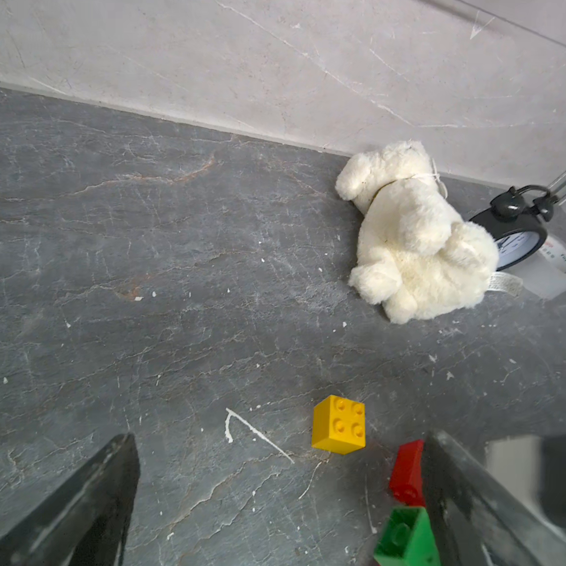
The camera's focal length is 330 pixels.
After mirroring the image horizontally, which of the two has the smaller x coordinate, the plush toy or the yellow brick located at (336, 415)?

the plush toy

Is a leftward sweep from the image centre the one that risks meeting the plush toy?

no

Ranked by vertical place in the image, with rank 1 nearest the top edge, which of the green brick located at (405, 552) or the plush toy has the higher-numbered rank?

the green brick

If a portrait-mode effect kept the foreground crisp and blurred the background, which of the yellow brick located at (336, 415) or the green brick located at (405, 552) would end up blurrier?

the yellow brick

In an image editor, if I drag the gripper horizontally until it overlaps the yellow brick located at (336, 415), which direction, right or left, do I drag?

right

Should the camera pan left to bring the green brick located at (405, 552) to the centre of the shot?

no

